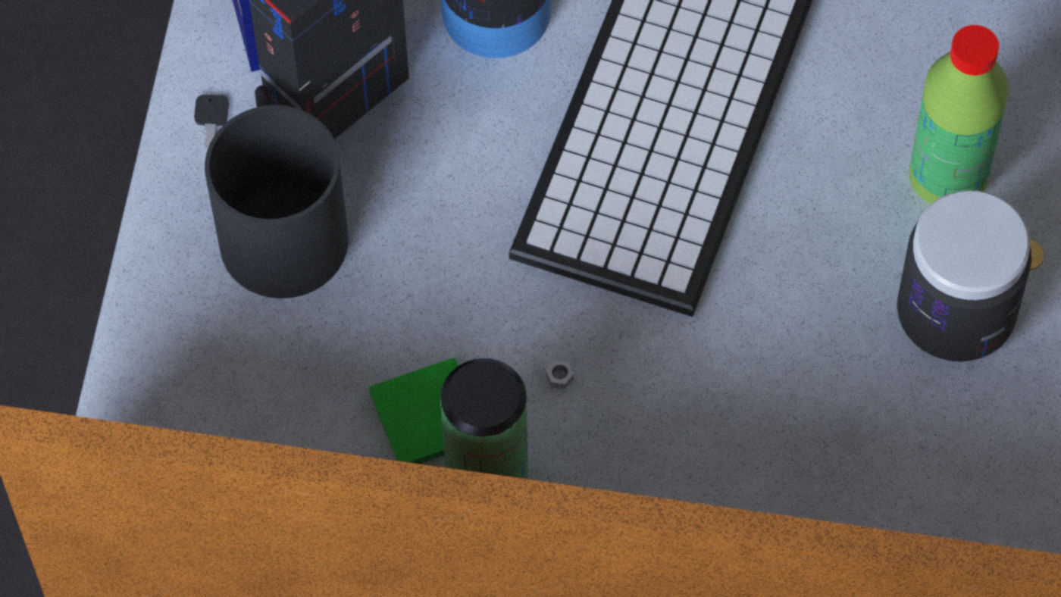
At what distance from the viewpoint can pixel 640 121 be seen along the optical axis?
234.4cm

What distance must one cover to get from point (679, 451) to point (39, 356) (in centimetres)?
118.4

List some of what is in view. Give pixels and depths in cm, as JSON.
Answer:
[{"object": "tile", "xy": [414, 411], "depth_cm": 225.4}, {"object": "bottle", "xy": [959, 117], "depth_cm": 222.0}]

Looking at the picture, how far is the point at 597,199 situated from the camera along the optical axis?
2.31 m

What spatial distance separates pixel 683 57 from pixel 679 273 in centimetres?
16.8

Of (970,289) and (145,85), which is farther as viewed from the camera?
(145,85)

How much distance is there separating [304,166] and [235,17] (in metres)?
0.15

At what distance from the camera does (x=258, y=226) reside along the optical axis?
221.1cm

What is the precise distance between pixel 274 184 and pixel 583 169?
0.687ft

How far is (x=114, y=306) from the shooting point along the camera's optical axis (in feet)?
7.55

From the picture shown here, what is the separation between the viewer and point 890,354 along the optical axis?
2280 mm

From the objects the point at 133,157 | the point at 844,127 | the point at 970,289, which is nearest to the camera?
the point at 970,289

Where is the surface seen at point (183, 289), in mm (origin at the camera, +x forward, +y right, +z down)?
(2306, -232, -6)

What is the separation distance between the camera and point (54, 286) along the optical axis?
332.2cm

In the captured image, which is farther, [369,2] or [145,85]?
[145,85]

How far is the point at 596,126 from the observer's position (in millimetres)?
2339

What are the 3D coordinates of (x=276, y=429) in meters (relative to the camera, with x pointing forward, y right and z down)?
(2.259, -0.166, 0.086)

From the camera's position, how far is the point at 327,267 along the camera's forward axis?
7.517ft
